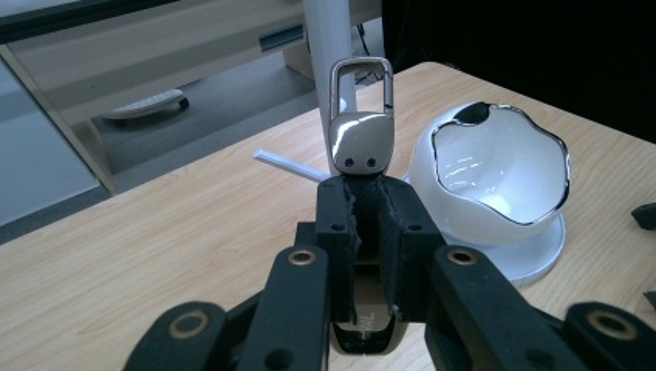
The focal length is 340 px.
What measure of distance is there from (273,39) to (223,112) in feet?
1.837

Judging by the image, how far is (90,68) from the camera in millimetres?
1197

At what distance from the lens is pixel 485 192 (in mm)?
348

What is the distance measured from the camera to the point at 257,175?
0.445 metres

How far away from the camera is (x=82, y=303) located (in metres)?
0.328

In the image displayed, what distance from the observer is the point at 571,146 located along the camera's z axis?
1.389 feet

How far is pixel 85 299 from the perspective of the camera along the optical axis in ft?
1.088

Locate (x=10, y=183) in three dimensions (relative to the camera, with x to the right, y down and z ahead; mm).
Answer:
(-1156, -9, 1211)

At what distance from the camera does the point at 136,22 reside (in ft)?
3.945

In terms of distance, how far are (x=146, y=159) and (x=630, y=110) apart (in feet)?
6.057

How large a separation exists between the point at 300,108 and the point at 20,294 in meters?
1.602

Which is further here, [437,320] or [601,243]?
[601,243]

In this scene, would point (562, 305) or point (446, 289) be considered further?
point (562, 305)

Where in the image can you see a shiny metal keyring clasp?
(359,139)

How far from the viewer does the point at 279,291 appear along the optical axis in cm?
6.2

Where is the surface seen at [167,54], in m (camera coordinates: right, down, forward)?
(-0.631, -0.516, 1.315)

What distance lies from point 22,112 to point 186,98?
3.231 ft

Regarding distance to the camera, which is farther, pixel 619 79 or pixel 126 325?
pixel 619 79
